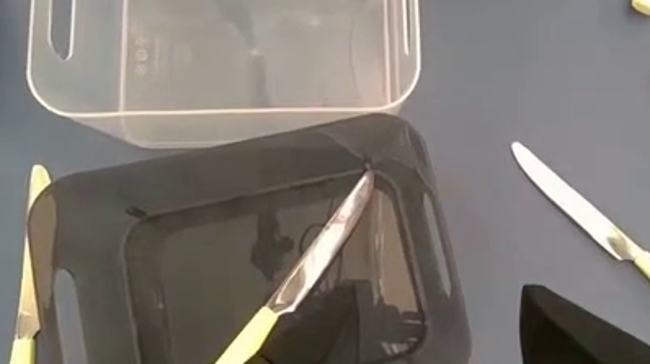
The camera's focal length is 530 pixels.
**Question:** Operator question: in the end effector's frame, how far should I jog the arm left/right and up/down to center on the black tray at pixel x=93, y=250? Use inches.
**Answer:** Move the gripper 7.5in left and 2.7in down.

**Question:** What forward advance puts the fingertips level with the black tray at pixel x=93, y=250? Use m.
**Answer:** About 0.205m, forward only.

